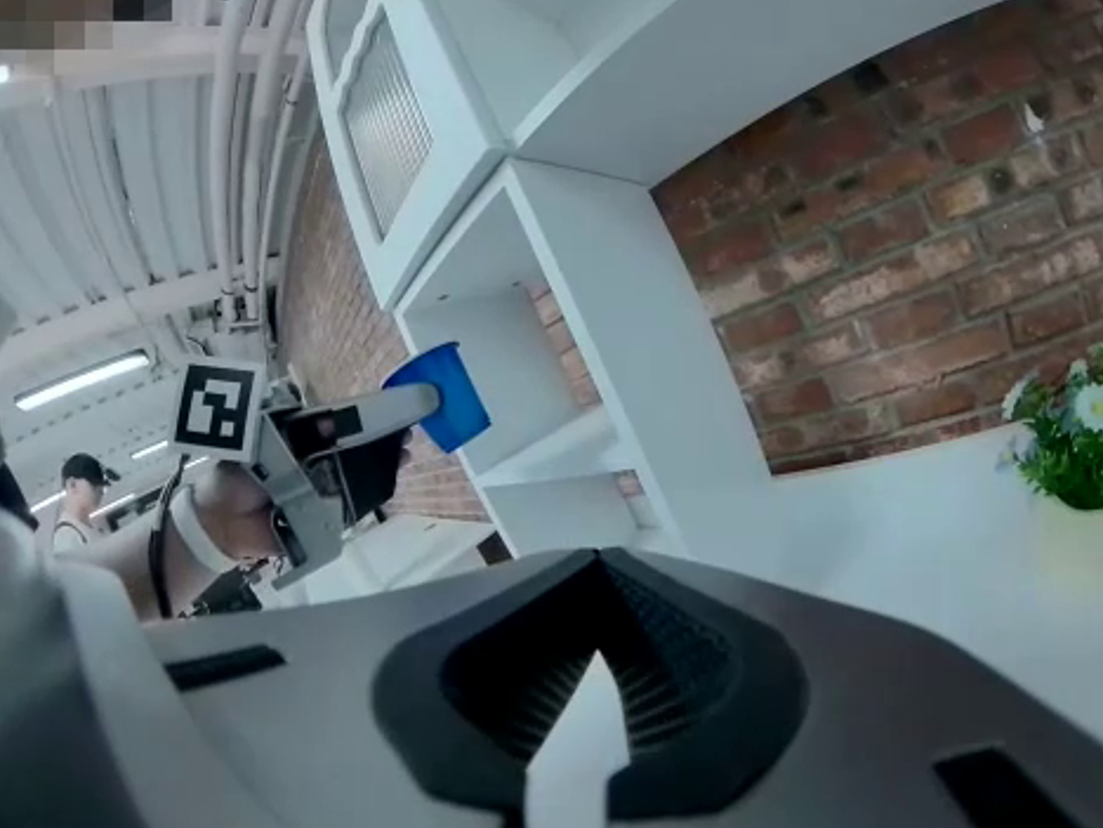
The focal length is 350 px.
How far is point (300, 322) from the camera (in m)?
1.972
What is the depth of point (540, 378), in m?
0.564
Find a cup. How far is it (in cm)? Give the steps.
Position in the image: (448, 395)
Endpoints: (414, 356), (472, 439)
Size in the image = sqrt((472 - 414)^2 + (439 - 356)^2) = 101 px
Actual size: about 8.0 cm
Distance = focal length * actual size / size in the image = 350 * 8.0 / 101 = 27.7 cm
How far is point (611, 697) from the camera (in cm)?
31.1
